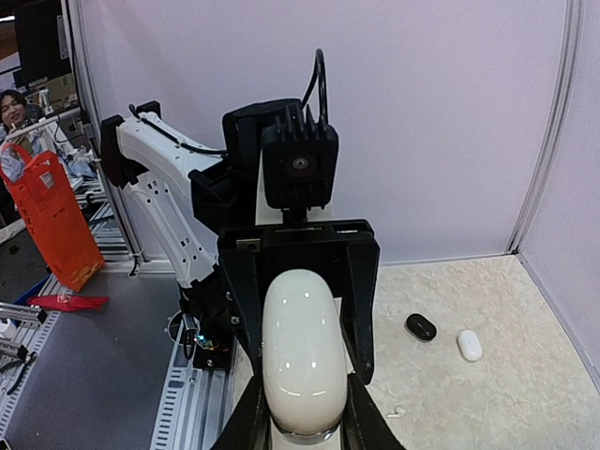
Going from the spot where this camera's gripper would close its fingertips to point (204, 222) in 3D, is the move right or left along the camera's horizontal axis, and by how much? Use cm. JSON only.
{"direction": "left", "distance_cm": 10.1}

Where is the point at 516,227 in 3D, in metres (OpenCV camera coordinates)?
(0.593, 0.011, 0.747)

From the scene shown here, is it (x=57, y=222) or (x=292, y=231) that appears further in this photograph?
(x=57, y=222)

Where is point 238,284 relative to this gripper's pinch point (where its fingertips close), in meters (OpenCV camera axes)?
(-0.035, -0.020, 0.073)

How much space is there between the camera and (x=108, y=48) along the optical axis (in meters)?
0.478

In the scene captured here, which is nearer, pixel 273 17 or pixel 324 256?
pixel 324 256

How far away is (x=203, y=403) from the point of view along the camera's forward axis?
1.513 ft

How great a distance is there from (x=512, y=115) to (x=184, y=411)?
872mm

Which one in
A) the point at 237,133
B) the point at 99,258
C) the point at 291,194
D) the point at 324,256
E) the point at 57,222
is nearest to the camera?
the point at 291,194

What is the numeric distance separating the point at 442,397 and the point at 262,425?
0.516 m

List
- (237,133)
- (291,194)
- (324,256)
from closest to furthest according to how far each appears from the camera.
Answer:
(291,194) → (324,256) → (237,133)

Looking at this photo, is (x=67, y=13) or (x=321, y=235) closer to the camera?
(x=321, y=235)

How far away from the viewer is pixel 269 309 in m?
0.086

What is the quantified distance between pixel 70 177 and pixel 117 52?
0.857m

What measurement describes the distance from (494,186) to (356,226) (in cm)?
64.4

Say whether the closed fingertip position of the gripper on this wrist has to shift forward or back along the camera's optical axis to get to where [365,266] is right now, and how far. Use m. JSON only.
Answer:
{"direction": "forward", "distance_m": 0.083}

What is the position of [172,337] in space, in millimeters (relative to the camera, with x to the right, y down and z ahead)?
(-256, 225, 572)

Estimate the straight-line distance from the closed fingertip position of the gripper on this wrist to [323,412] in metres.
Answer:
0.034

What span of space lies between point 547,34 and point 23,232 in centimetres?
346.4

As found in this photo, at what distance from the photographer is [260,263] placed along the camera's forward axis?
186 millimetres

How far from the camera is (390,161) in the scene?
2.101 ft

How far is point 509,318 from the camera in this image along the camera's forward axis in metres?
0.568

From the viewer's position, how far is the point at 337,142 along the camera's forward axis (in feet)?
0.465

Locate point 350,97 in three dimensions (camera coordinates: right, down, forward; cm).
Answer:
(9.2, -23.5, 56.4)

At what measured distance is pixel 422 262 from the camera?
2.611 feet

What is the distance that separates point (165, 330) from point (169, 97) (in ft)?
1.510

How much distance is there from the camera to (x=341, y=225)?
0.683ft
